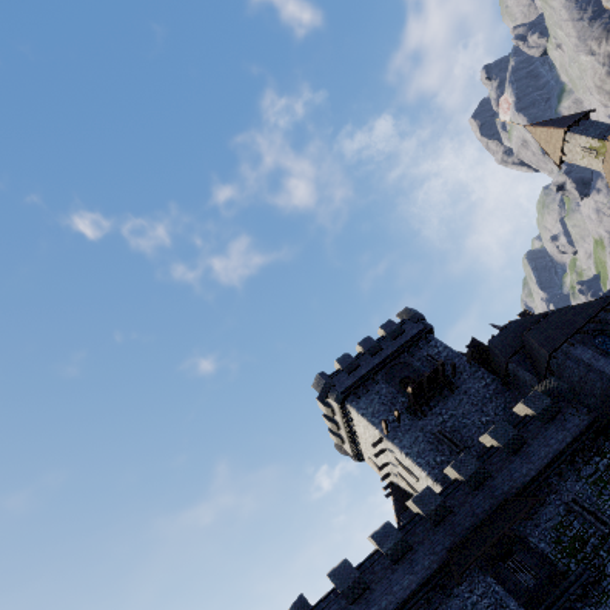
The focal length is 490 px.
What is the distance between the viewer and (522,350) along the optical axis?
1410 inches

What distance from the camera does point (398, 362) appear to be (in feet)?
135

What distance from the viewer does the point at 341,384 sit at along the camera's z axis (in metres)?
40.3

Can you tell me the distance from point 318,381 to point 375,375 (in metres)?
4.79

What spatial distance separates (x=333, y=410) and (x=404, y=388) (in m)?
6.54

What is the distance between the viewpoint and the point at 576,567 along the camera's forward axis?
72.5 feet

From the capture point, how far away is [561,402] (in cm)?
2849

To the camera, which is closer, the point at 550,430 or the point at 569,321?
the point at 550,430

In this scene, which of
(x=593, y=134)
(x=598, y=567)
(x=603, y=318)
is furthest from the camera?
(x=593, y=134)

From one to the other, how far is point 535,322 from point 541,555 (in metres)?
19.0

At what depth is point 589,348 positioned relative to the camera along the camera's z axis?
31.1 metres

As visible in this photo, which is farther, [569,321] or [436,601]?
[569,321]

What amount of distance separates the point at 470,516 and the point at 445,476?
26.4 feet

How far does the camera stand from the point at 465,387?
37.8 meters

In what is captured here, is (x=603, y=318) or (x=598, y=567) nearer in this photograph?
(x=598, y=567)

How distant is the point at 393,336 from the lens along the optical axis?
42258 millimetres

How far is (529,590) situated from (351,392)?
65.1 ft

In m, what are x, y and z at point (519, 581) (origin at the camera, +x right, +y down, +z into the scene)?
(10.85, 13.89, 22.81)

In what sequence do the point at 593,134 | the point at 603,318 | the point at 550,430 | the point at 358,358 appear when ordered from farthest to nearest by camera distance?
the point at 593,134 → the point at 358,358 → the point at 603,318 → the point at 550,430

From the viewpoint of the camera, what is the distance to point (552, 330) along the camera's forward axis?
3347cm

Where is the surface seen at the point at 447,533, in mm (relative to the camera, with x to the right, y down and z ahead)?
(7638, 12176, 24496)

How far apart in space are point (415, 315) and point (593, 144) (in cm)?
2435

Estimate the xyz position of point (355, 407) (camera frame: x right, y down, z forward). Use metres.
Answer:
(4.21, 8.50, 38.89)
